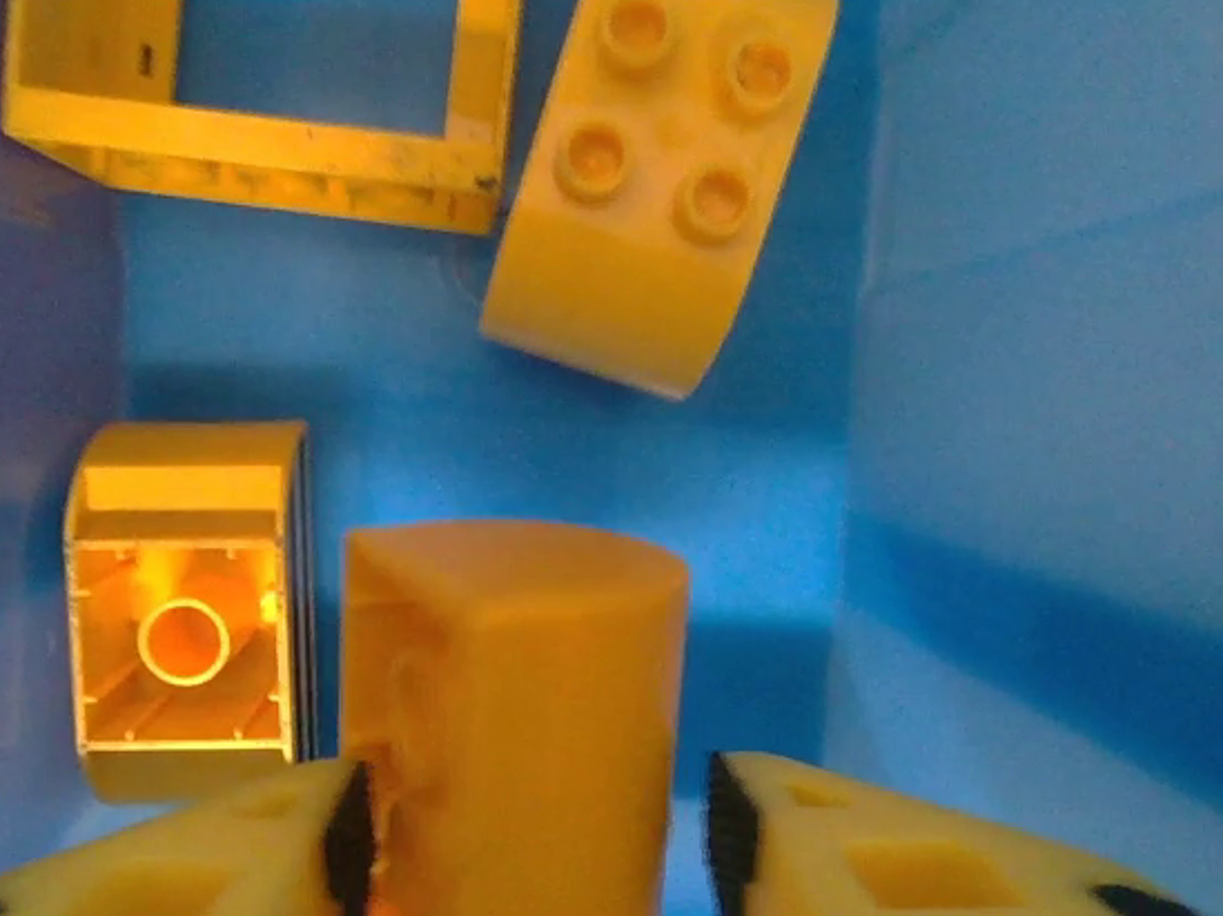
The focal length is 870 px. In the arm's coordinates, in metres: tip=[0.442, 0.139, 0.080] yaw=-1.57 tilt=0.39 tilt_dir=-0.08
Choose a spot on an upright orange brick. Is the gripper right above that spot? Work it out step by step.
Upright orange brick: pixel (513, 712)
Spot straight below the gripper: (541, 796)
Error right in the image ≈ -0.003 m
Error up in the image ≈ 0.014 m
Image right, in the arm's axes = (cos(yaw), sin(yaw)) = (cos(-1.57), sin(-1.57)) = (0.001, -1.000)
Image up, in the arm's axes = (-sin(yaw), cos(yaw)) = (1.000, 0.001)
Move = error right × image right + error up × image up = -0.003 × (0.001, -1.000) + 0.014 × (1.000, 0.001) = (0.014, 0.003) m
New position = tip + move = (0.442, 0.139) + (0.014, 0.003) = (0.456, 0.142) m
Length of the move = √(0.014² + 0.003²) = 0.014 m
Lined up (within 0.02 m)? 0.014 < 0.02, so yes
